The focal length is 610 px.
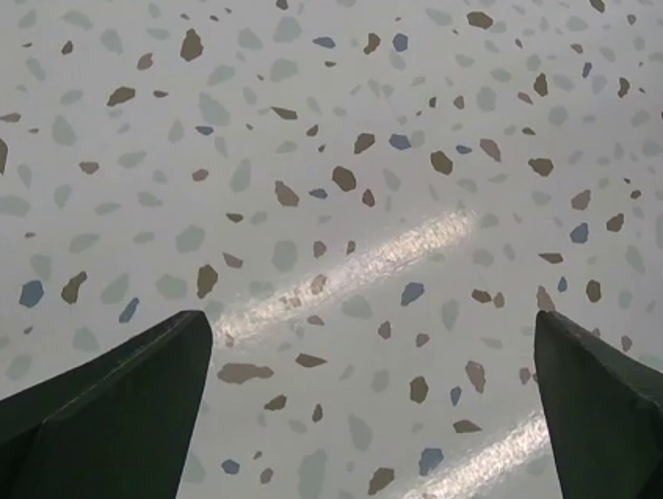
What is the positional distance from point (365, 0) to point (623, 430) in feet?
1.383

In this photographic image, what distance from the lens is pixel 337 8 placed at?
0.446m

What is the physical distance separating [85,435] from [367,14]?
0.412 metres

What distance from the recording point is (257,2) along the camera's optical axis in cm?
43.8

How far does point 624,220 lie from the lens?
1.416 ft

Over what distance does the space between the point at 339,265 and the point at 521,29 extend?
9.65 inches

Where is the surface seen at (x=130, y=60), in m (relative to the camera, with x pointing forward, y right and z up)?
(0.413, -0.131, 0.125)

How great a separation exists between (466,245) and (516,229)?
0.040 m

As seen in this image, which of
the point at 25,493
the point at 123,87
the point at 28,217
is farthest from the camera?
the point at 123,87

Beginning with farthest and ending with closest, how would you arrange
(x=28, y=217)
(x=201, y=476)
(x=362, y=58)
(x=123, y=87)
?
(x=362, y=58)
(x=123, y=87)
(x=28, y=217)
(x=201, y=476)

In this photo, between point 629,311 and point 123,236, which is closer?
point 123,236

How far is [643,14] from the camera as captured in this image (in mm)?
487

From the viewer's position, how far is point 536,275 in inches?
16.19

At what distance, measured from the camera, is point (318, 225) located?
40.1cm

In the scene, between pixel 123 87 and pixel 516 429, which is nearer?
pixel 516 429

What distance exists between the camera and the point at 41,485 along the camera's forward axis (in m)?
0.084

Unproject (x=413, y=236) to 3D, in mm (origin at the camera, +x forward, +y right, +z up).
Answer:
(407, 55, 9)

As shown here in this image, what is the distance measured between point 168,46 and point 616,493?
40.3 cm

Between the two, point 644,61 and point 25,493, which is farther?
point 644,61

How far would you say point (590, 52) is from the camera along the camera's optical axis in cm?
46.8

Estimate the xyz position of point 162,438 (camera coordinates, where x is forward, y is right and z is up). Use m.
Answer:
(0.123, -0.032, -0.036)

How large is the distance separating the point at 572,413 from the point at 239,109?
34.3 cm

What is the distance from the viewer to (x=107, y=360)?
11.4cm
